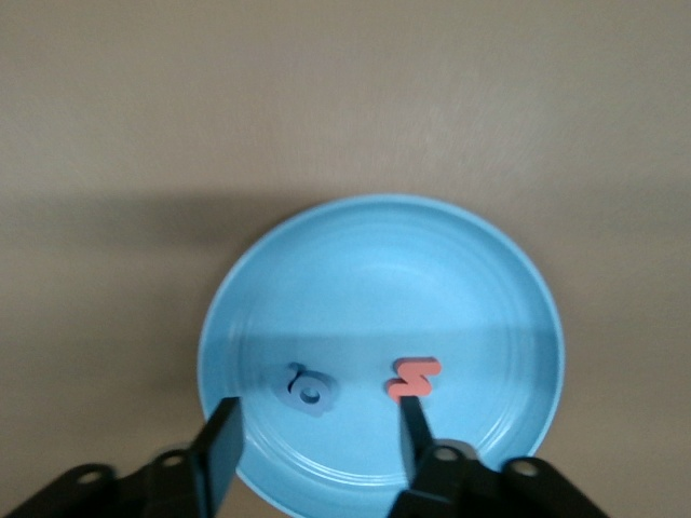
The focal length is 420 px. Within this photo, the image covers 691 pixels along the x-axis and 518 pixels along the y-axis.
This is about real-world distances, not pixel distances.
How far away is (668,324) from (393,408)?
173 millimetres

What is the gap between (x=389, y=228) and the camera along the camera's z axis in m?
0.220

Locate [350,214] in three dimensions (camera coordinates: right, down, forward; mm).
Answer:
(1, -24, 214)

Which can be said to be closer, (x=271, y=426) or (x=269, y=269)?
(x=269, y=269)

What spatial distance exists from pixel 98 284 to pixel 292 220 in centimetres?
12.2

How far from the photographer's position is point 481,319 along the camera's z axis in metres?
0.235

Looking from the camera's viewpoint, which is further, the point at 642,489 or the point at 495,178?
the point at 642,489

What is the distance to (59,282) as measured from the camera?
23.4 centimetres

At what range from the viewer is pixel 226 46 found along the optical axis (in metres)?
0.214

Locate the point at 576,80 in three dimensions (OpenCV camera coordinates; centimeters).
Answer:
(12.2, -9.7, 22.2)

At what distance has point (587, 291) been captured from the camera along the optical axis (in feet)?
0.800

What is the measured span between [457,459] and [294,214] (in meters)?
0.155

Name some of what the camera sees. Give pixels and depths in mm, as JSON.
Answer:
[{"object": "blue letter", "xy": [310, 390], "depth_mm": 244}, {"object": "blue plate", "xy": [378, 248], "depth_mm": 224}, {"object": "red-pink letter", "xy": [416, 378], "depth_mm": 237}]

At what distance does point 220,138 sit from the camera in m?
0.222

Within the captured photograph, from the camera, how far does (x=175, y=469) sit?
0.354 ft

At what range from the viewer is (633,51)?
0.220 meters

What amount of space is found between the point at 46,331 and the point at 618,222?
33.4 cm
